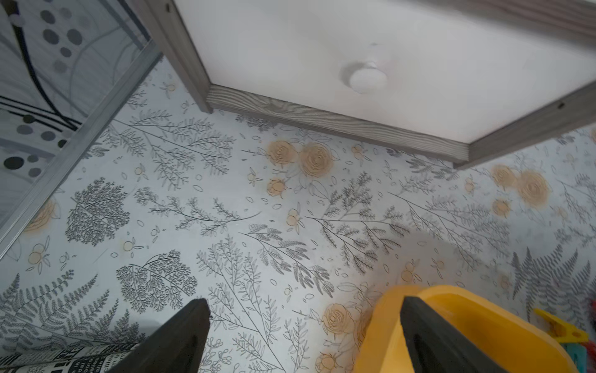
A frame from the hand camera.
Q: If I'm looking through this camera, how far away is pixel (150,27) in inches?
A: Around 5.4 in.
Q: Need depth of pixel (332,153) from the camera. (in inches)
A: Around 9.7 in.
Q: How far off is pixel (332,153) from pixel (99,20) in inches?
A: Around 12.0 in.
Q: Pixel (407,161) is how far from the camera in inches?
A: Around 10.0 in.
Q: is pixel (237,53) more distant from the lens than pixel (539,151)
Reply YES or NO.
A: NO.
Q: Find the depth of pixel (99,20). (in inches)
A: Around 9.5 in.
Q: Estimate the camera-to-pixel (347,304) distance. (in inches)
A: Around 8.6 in.
